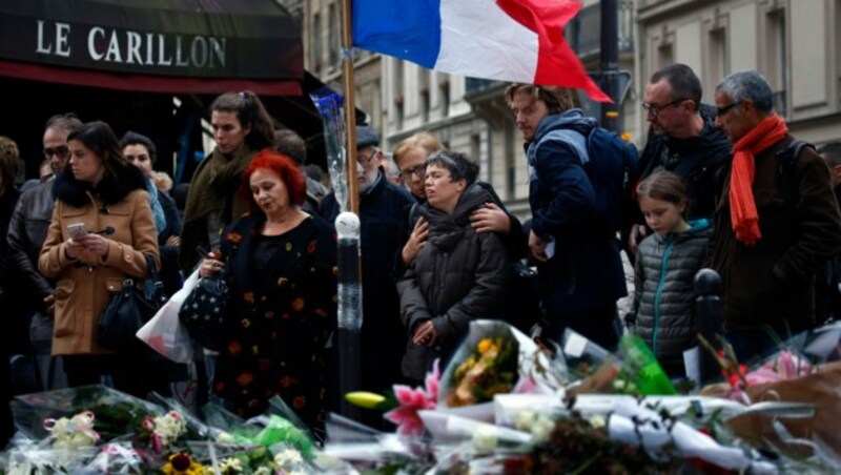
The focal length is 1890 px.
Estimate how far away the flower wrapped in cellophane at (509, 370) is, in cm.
444.1
